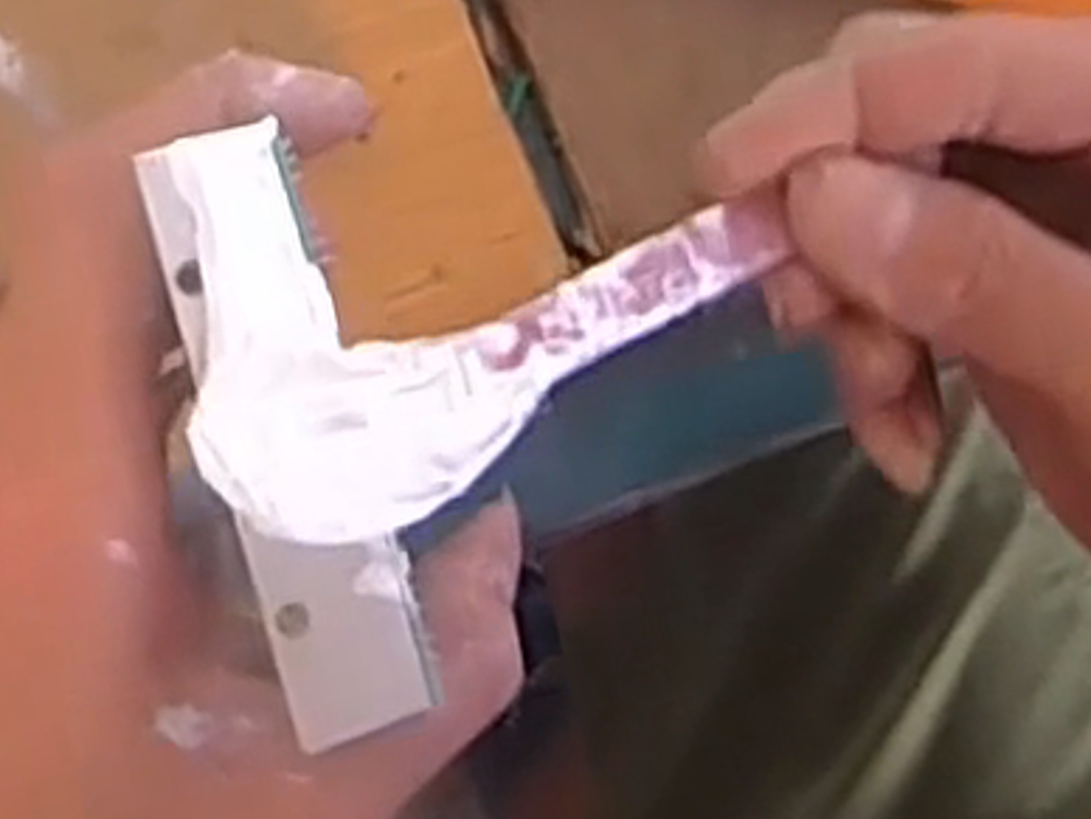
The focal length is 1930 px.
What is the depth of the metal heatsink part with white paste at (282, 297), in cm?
25.1
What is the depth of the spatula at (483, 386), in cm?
26.0
